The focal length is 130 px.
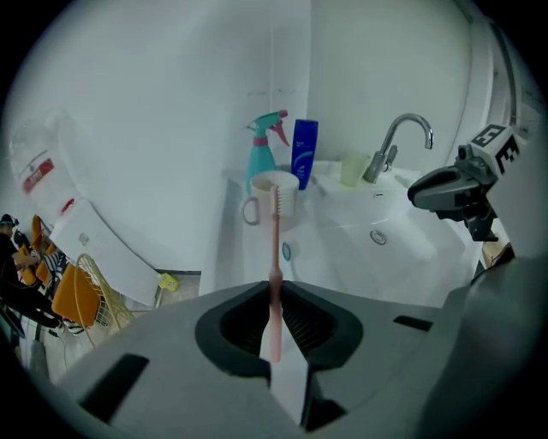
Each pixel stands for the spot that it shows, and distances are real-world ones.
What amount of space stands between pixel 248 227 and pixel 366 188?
38.2cm

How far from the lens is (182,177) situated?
1.190 feet

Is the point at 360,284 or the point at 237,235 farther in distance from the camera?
the point at 360,284

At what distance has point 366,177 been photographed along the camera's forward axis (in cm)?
39.1

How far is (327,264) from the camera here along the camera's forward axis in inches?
7.79

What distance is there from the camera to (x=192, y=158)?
32.8cm

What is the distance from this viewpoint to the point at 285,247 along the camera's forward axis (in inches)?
8.27

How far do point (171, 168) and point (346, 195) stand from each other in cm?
55.0

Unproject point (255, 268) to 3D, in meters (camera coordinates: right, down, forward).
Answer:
(-0.030, 0.078, 0.189)

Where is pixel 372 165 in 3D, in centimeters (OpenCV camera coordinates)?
(33.0, -17.7, 35.7)

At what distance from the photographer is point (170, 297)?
72.2 centimetres

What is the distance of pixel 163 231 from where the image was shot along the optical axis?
513 mm

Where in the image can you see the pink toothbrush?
(274,236)

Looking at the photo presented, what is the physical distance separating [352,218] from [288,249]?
12.29 inches

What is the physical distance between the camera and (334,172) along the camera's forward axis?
0.392 meters

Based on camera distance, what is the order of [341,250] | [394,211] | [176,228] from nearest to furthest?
[341,250], [394,211], [176,228]

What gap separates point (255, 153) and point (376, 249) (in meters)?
0.457

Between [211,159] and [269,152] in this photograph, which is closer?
[269,152]
